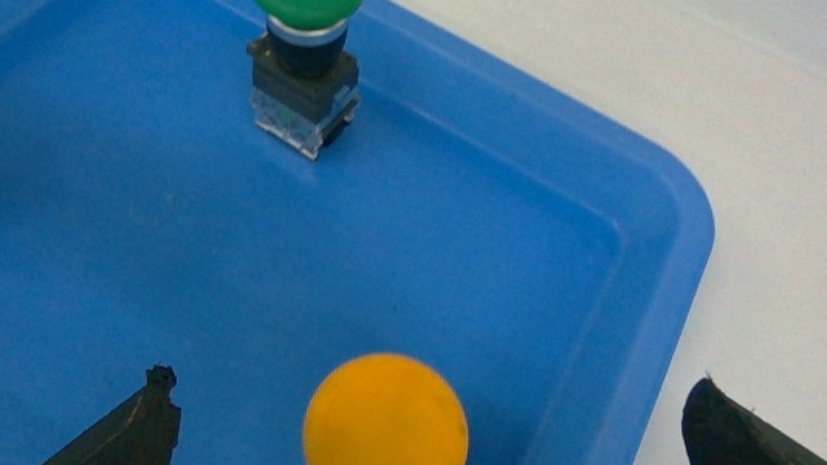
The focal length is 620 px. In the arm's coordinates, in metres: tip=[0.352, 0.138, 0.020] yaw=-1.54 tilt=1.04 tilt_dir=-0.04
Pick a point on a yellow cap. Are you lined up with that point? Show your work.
Yellow cap: pixel (383, 437)
Going straight down, the gripper lands at: (394, 455)
Gap right in the image ~ -0.002 m
Gap up in the image ~ 0.003 m
Image right, in the arm's axes = (cos(yaw), sin(yaw)) = (cos(-1.54), sin(-1.54)) = (0.031, -1.000)
Image up, in the arm's axes = (-sin(yaw), cos(yaw)) = (1.000, 0.031)
Move = gap right * image right + gap up * image up = -0.002 * (0.031, -1.000) + 0.003 * (1.000, 0.031) = (0.003, 0.002) m
Target = tip + move = (0.352, 0.138) + (0.003, 0.002) = (0.355, 0.140) m
Length of the move = sqrt(0.003**2 + 0.002**2) = 0.004 m
Lined up (within 0.02 m)? 0.004 < 0.02, so yes
